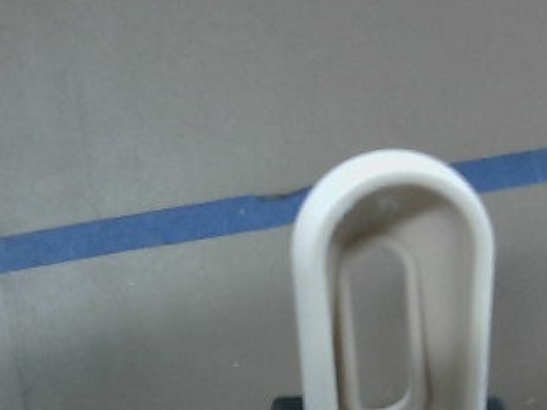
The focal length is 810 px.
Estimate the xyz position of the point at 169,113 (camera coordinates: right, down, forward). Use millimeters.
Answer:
(-29, -26, 234)

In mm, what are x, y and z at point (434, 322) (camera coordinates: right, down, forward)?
(28, 21, 140)

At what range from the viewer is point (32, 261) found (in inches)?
9.07

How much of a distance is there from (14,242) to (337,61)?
104 millimetres

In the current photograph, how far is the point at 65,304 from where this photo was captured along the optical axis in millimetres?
228

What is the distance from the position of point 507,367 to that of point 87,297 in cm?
11.8

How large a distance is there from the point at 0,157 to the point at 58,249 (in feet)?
0.101

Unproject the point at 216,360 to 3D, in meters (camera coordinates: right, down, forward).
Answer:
(-0.016, 0.043, 0.225)

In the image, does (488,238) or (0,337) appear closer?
(488,238)

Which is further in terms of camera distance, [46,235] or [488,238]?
[46,235]

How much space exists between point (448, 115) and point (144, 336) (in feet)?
0.347

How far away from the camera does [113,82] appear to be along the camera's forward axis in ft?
0.774

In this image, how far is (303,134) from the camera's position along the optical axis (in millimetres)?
232

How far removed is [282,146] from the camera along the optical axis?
0.760 ft

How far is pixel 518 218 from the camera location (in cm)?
22.6

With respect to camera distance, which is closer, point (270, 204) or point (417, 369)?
point (417, 369)

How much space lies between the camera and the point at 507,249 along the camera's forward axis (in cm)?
22.5

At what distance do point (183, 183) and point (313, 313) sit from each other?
0.357ft

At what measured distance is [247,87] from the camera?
0.768 ft

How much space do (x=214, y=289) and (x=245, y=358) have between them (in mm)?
21

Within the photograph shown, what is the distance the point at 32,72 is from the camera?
23.7 cm
